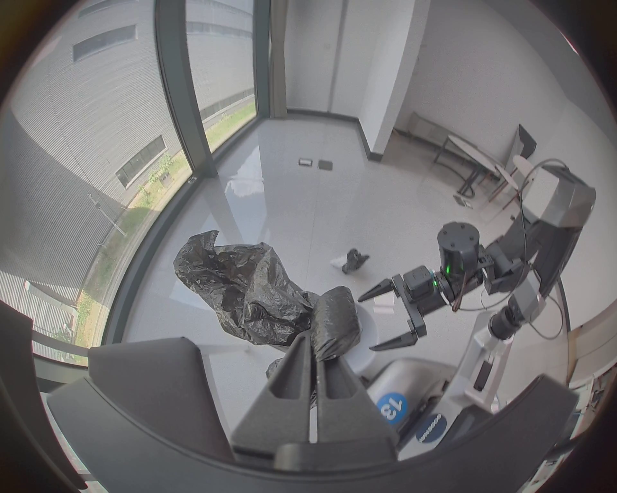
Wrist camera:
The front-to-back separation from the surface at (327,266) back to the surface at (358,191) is 337 millimeters.
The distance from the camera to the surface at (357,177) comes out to 1245 millimeters.
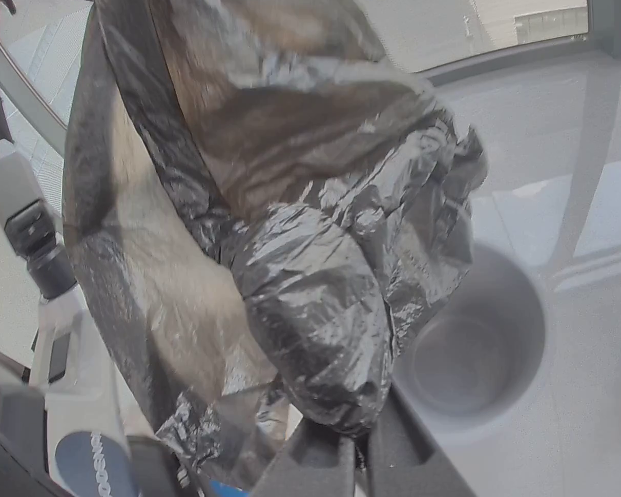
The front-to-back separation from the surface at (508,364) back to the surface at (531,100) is 247 millimeters.
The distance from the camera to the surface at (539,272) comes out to 362 millimeters.
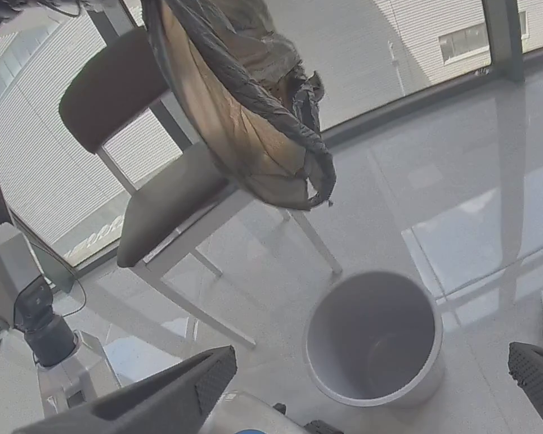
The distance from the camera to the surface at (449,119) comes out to 951 millimeters.
